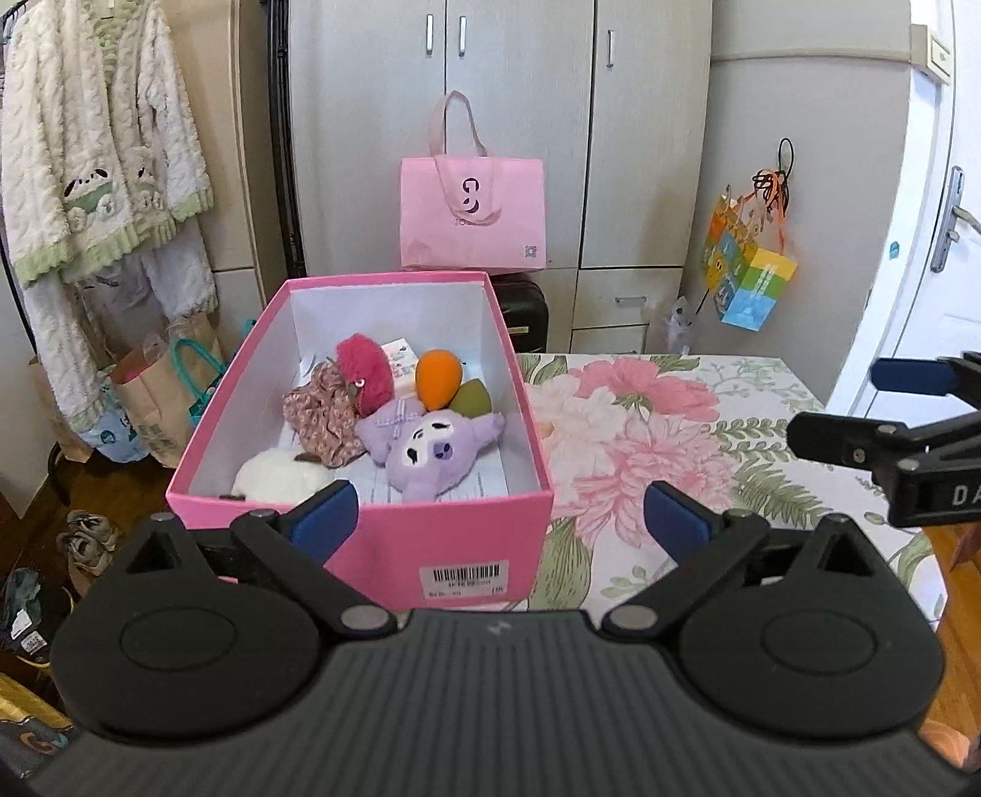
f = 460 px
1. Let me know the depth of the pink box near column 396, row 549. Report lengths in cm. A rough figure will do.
Around 22 cm
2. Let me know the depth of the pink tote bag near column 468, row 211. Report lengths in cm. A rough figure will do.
Around 93 cm
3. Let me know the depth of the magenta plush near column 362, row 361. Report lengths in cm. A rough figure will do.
Around 35 cm
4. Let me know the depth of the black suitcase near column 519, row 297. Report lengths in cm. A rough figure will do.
Around 98 cm
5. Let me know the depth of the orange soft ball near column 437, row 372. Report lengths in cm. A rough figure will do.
Around 37 cm
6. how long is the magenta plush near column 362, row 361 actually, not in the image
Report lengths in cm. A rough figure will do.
Around 6 cm
